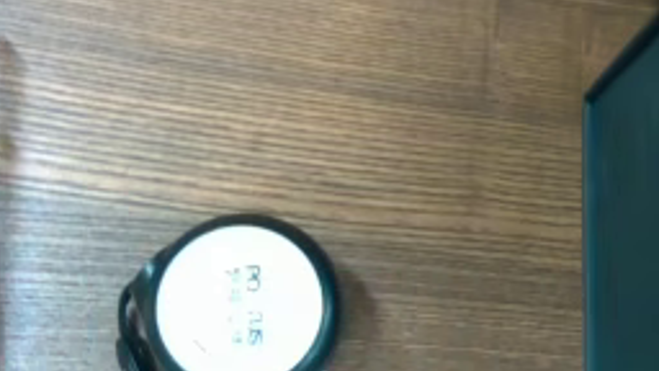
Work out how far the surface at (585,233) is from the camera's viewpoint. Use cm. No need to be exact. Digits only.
28
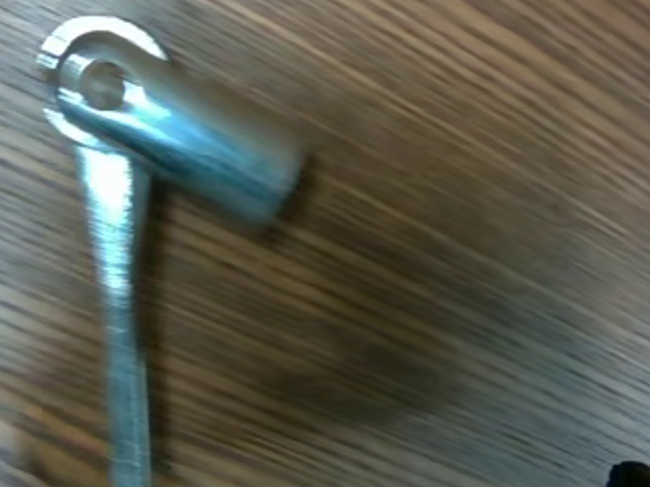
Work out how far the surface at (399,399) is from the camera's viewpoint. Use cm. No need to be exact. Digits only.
11
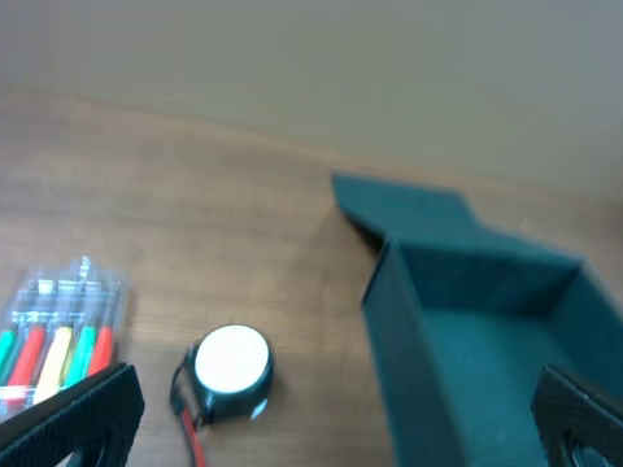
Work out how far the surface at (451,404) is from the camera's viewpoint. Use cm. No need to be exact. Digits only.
23
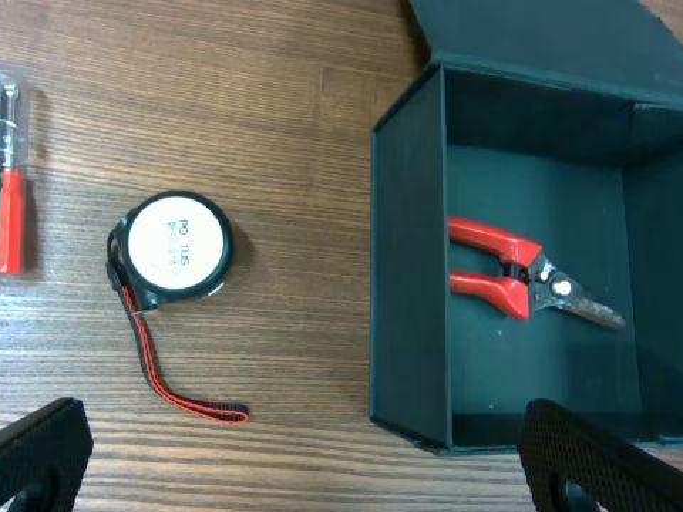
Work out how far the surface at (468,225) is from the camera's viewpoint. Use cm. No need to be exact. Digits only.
29
